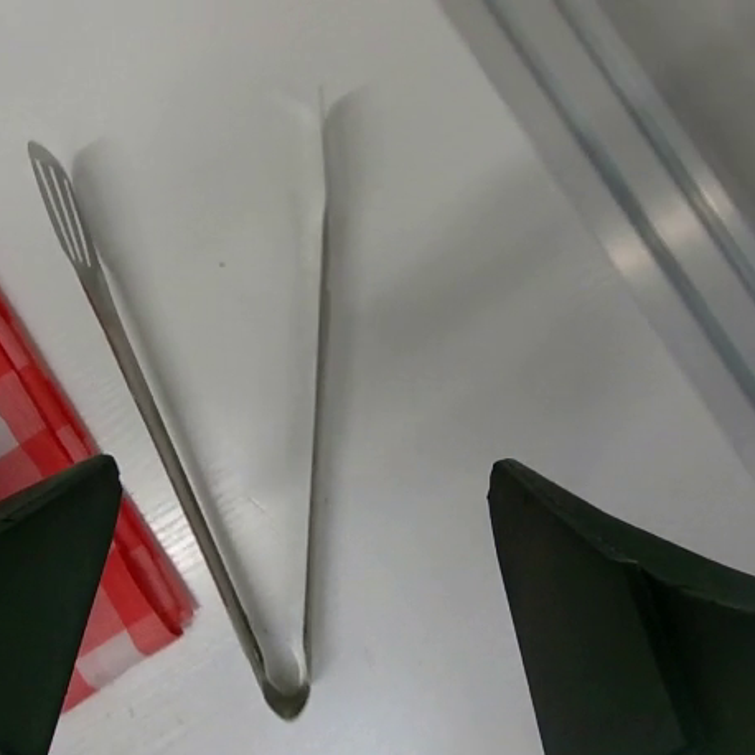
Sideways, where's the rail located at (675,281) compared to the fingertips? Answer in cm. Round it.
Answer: I'd say 17 cm to the right.
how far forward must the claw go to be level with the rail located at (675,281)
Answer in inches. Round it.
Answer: Close to 6 in.
